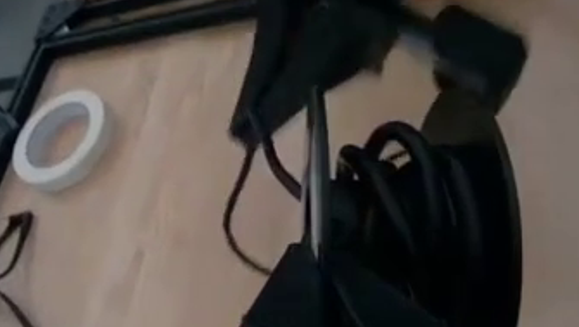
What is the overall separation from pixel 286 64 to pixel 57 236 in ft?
1.191

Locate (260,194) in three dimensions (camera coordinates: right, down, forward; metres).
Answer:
(-0.025, 0.026, 0.464)

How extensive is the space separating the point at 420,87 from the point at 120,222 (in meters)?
0.289

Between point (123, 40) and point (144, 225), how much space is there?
10.05 inches

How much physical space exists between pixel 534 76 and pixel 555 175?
88 mm

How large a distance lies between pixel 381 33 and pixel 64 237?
390 mm

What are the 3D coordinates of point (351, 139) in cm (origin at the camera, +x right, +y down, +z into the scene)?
(5.0, -1.9, 45.9)

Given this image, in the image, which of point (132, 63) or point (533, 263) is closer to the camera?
point (533, 263)

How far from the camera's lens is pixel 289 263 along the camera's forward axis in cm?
9.7

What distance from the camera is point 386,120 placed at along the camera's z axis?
18.02 inches

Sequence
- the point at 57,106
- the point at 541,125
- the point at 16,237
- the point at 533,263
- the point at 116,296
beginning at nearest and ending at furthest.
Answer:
1. the point at 533,263
2. the point at 541,125
3. the point at 116,296
4. the point at 16,237
5. the point at 57,106

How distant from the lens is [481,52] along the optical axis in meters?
0.223

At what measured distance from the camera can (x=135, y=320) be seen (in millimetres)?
441

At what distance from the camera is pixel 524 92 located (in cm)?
42.5

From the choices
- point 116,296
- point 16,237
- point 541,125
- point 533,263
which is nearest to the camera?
point 533,263

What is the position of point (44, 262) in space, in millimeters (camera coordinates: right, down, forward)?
(-229, 92, 511)

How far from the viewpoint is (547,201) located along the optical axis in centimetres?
37.4

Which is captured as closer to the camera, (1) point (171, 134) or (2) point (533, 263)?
(2) point (533, 263)

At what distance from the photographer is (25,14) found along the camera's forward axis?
2.392 metres

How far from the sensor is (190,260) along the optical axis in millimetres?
453

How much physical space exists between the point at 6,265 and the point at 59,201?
7.7 cm

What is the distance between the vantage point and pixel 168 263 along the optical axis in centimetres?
45.8

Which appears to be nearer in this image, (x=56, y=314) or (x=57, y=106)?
(x=56, y=314)
